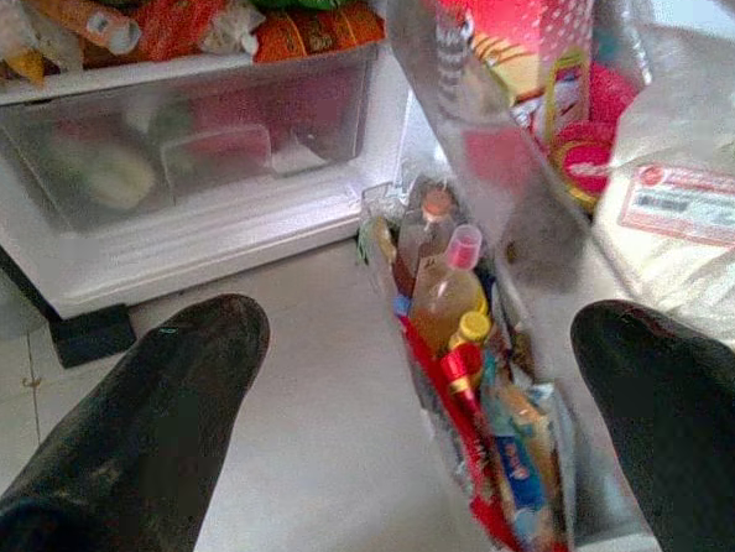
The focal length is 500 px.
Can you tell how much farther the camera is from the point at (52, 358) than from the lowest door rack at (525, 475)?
9.8 inches.
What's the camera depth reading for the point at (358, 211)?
34.4 inches.
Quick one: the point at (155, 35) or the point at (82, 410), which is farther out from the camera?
The point at (155, 35).
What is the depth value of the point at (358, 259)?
34.6 inches.
